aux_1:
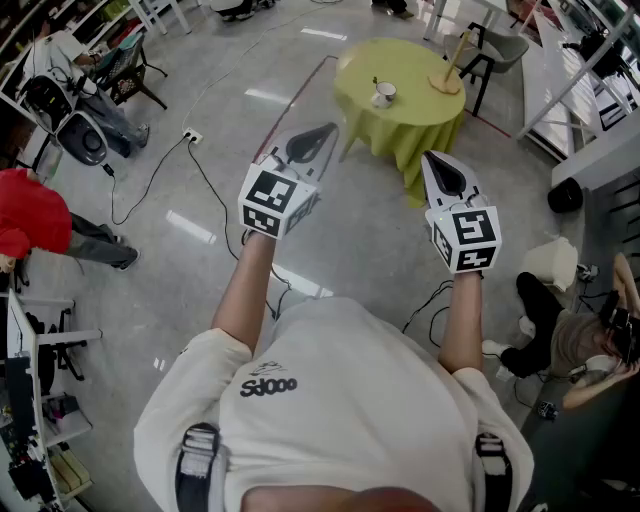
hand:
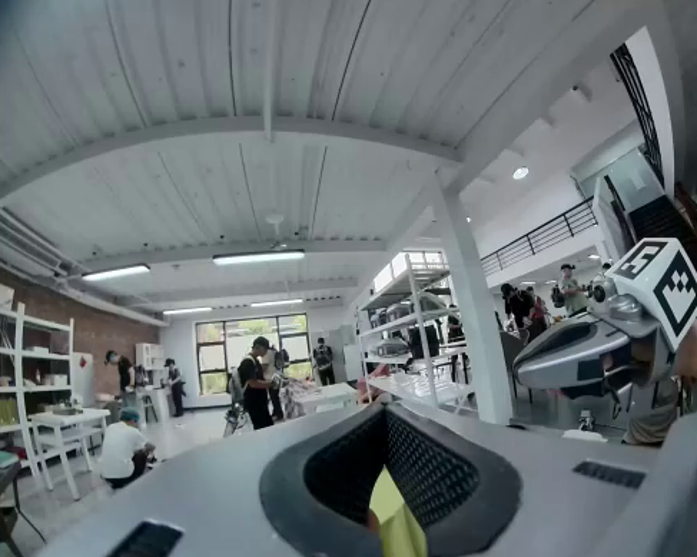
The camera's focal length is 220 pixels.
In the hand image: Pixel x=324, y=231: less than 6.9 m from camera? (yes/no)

Yes

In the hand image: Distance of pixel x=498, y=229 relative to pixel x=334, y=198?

About 7.58 m

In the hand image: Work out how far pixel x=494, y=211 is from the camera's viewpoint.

About 7.00 m

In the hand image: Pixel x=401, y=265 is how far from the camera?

About 7.43 m

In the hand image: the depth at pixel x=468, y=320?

About 1.77 m

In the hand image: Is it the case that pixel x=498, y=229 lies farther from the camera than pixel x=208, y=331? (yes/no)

Yes

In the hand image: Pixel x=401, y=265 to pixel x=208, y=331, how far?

About 6.28 m

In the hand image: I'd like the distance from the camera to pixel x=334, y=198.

About 2.50 m

